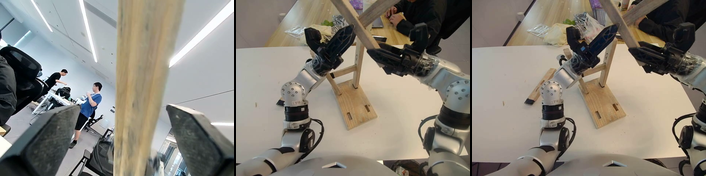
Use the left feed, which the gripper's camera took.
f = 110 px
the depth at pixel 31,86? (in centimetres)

91.1

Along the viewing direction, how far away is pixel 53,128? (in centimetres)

6.1

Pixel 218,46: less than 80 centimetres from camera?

no

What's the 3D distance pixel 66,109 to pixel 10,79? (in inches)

33.5

